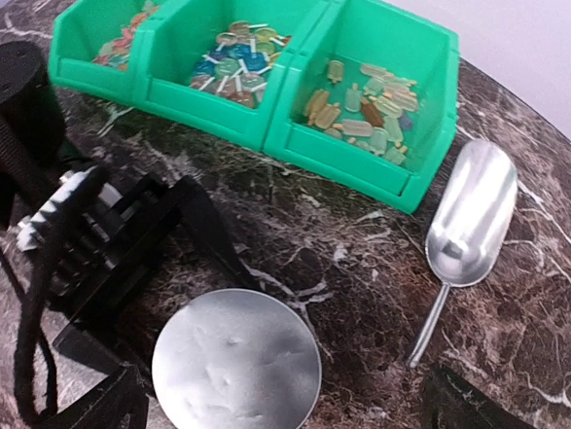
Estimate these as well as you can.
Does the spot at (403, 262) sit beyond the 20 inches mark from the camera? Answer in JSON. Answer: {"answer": false}
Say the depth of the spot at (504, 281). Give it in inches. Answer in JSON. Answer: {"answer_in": 9.7}
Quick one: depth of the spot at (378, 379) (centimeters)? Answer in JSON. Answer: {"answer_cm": 20.9}
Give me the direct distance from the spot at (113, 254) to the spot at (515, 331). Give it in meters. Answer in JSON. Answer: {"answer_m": 0.307}
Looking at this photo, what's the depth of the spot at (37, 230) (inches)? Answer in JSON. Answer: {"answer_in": 3.5}
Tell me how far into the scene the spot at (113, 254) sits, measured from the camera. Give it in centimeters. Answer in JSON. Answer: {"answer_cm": 15.9}
